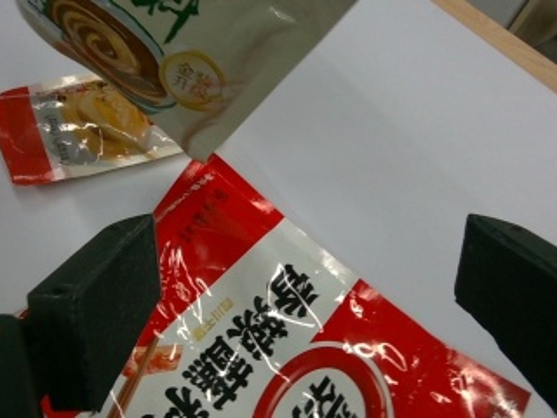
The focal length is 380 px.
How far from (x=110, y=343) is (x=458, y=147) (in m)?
0.296

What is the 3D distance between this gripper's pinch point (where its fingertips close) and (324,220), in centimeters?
13.4

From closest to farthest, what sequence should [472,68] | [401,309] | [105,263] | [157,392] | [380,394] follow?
[105,263]
[157,392]
[380,394]
[401,309]
[472,68]

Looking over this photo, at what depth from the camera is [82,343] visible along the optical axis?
0.063m

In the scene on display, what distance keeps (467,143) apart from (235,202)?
0.655 feet

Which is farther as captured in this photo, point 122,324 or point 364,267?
point 364,267

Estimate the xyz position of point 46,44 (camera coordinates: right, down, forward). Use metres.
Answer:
(-0.182, -0.129, 0.293)

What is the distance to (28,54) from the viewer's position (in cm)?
28.5

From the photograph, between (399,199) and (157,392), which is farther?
(399,199)

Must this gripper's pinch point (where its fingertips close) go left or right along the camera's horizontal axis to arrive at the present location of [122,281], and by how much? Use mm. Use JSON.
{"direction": "left", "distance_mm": 40}

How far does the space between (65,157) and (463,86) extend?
0.328 m

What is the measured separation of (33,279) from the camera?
0.198m

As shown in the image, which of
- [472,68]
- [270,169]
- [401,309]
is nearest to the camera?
[401,309]

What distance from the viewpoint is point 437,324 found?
0.714ft

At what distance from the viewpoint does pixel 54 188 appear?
22.8 cm

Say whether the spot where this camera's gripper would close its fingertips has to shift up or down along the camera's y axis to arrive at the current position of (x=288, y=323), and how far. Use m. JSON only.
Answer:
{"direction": "down", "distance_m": 0.054}

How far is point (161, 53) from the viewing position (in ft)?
0.526

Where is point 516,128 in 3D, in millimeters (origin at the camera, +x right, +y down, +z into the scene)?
(203, -69, 322)

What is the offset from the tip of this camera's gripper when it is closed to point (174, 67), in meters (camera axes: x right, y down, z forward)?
(-0.053, -0.068, 0.051)

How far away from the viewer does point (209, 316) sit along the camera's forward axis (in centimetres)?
19.0

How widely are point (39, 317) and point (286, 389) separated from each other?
5.75 inches

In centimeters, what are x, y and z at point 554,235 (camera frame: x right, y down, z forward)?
(19.4, 1.9, 26.5)

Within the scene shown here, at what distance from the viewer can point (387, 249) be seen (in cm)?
23.9

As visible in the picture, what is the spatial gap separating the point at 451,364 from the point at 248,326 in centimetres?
11.0

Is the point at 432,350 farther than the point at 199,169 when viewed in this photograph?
No

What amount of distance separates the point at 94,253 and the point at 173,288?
118mm

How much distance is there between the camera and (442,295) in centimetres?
22.9
